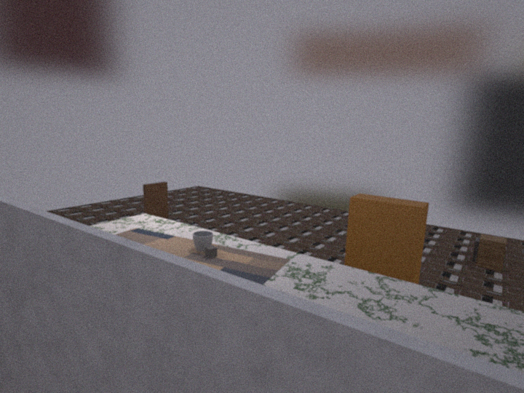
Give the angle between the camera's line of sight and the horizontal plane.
11 deg

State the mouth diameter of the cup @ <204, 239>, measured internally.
63 millimetres

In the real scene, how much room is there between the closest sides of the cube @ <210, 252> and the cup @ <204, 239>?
24 millimetres

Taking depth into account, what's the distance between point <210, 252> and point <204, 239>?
61 millimetres

